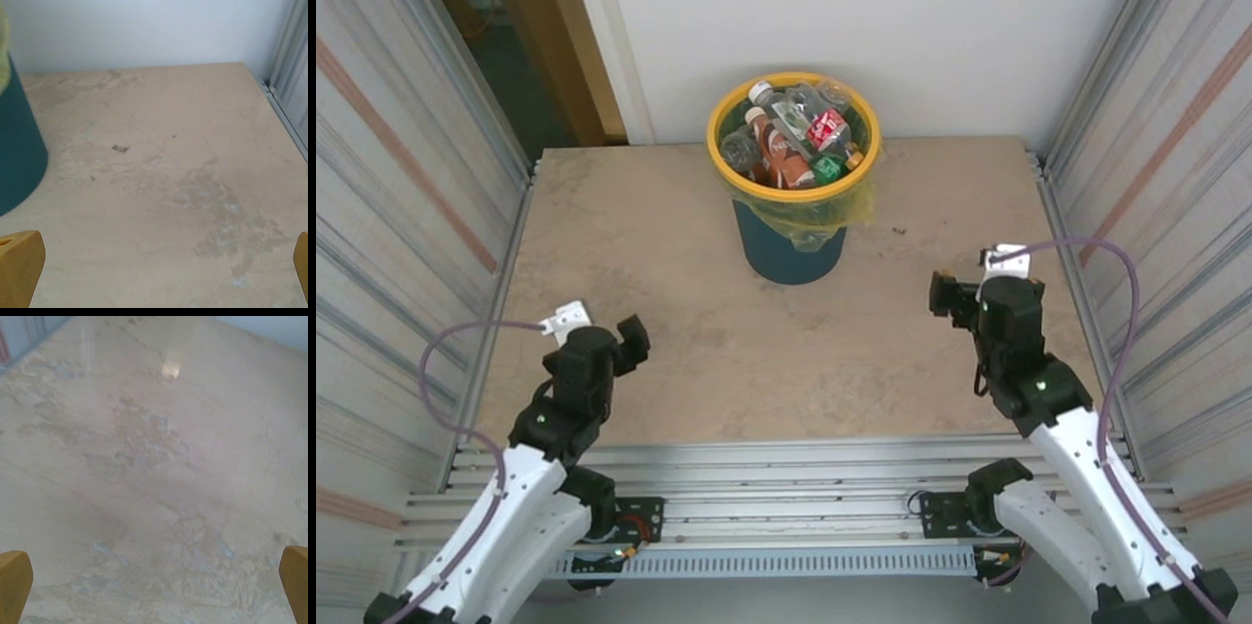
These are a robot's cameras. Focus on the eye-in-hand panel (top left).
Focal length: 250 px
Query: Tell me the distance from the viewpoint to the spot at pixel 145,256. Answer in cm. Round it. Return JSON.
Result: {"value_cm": 33}
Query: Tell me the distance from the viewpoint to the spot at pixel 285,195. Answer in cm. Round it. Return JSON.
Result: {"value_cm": 38}
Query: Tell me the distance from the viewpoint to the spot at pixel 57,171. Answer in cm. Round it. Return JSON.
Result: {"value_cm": 42}
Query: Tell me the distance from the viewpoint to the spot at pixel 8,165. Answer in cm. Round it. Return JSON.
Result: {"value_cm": 33}
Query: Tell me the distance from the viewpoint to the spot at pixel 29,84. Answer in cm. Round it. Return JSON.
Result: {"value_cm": 59}
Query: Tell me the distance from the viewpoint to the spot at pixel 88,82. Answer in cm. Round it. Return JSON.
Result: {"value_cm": 59}
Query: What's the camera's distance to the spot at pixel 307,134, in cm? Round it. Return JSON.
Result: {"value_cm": 51}
